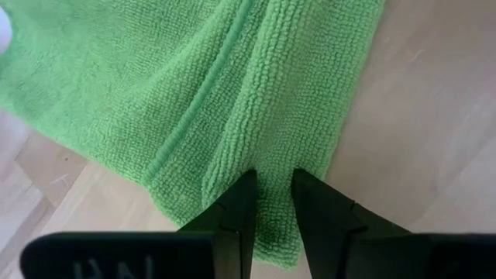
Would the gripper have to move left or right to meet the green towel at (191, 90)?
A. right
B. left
B

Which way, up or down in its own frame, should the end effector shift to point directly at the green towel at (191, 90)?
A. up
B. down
A

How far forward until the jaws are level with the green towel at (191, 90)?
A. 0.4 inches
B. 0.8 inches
B

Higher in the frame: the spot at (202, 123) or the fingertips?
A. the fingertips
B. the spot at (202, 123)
B

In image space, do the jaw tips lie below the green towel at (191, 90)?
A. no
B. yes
B

